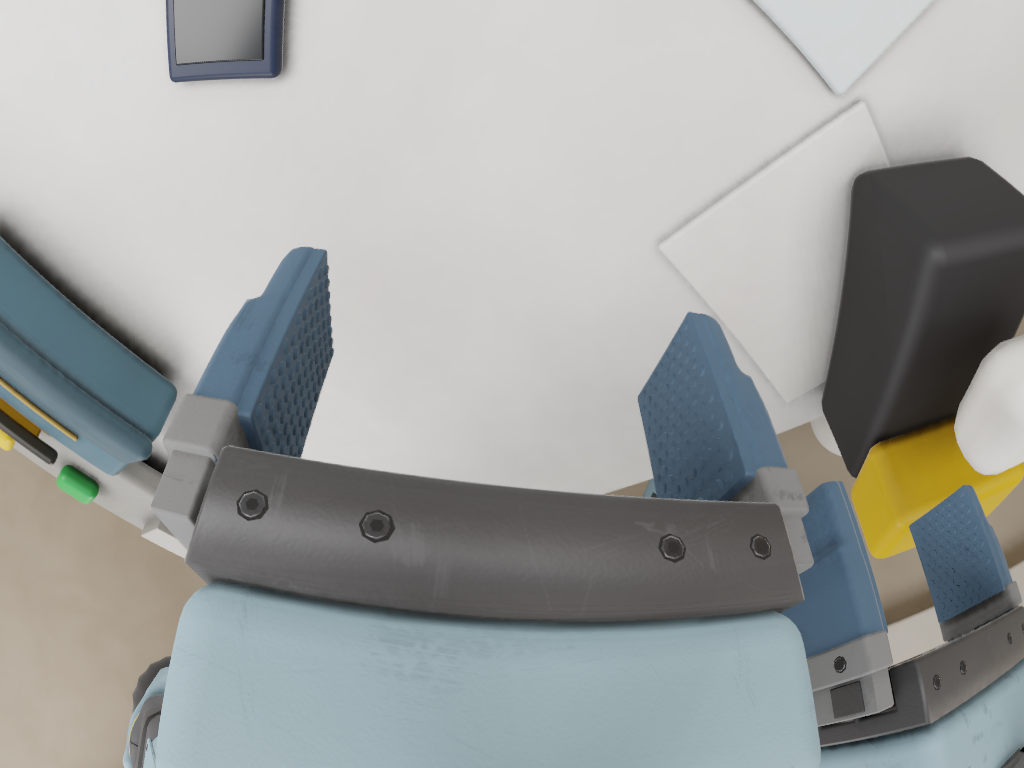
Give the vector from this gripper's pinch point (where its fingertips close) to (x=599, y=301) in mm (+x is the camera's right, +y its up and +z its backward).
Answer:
(60, 40, -179)

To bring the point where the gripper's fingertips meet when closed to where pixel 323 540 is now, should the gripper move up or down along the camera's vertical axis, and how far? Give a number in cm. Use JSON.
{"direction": "down", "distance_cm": 3.5}

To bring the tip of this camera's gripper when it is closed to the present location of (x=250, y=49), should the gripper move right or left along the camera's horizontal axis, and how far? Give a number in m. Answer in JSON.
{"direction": "left", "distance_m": 0.125}

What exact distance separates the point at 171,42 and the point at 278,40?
6.4 centimetres

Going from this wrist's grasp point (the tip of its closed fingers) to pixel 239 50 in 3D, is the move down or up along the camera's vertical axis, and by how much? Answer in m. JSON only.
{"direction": "up", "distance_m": 0.149}

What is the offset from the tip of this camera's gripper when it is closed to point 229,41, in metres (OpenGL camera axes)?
(-0.136, 0.153, -0.034)

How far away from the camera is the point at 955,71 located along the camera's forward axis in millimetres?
156

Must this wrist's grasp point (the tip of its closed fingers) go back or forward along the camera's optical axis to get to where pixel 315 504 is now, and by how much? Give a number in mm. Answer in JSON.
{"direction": "back", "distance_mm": 70}

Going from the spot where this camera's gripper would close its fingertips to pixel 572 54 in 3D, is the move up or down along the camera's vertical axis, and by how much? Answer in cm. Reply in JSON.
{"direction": "up", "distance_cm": 14.3}

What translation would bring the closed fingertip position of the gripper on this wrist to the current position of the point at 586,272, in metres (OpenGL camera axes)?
(0.049, 0.055, -0.162)

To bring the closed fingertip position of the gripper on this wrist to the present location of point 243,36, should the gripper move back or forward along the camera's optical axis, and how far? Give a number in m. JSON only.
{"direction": "forward", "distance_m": 0.034}

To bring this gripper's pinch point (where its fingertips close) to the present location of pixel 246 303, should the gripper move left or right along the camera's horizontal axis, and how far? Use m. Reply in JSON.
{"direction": "left", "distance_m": 0.054}

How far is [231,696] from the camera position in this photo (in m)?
0.04

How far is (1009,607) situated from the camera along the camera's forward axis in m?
0.10

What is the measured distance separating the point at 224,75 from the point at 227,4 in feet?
0.13

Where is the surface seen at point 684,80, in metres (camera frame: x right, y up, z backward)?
(0.087, 0.152, -0.198)

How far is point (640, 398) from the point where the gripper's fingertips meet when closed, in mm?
51

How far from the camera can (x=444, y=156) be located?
234 millimetres

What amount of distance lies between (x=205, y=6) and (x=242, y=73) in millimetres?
44

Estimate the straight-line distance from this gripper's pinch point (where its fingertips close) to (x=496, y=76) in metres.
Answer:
0.15
